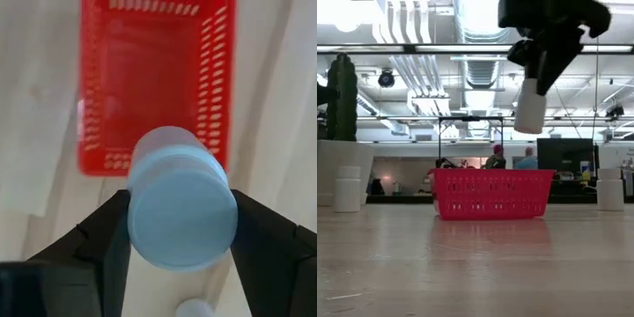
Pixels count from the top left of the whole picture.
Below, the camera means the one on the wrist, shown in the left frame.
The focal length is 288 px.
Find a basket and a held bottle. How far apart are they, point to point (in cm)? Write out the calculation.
Basket: pixel (155, 88), depth ≈ 26.4 cm
Held bottle: pixel (181, 198), depth ≈ 8.8 cm
Offset across the image ≈ 7.6 cm
Depth offset = 26.4 - 8.8 = 17.6 cm
Total distance = sqrt(offset across the image^2 + depth offset^2) = sqrt(7.6^2 + 17.6^2) = 19.2 cm
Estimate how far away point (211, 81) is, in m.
0.242
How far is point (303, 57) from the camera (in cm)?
28.3
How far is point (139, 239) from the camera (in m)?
0.090
